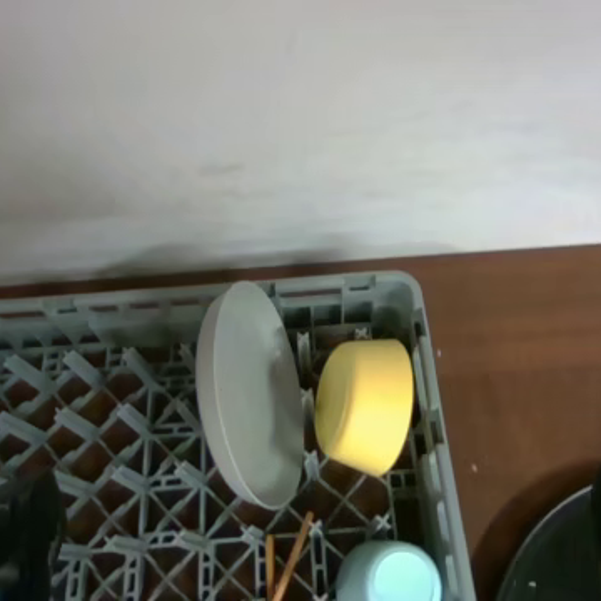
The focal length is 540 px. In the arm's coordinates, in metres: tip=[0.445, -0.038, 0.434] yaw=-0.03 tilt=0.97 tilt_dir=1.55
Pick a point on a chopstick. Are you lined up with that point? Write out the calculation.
Chopstick: at (308, 520)
Going straight down, the gripper lands at: (330, 583)
Error right in the picture ≈ -0.022 m
Error up in the picture ≈ 0.050 m
Picture right, in the arm's axes = (cos(yaw), sin(yaw)) = (cos(-0.03), sin(-0.03)) = (1.000, -0.030)
Picture up, in the arm's axes = (-sin(yaw), cos(yaw)) = (0.030, 1.000)
Move = error right × picture right + error up × picture up = -0.022 × (1.000, -0.030) + 0.050 × (0.030, 1.000) = (-0.020, 0.051) m
New position = tip + move = (0.445, -0.038) + (-0.020, 0.051) = (0.425, 0.013) m
Distance to move = √((-0.020)² + 0.051²) = 0.055 m
Lined up (within 0.02 m)? 0.055 ≥ 0.02, so no
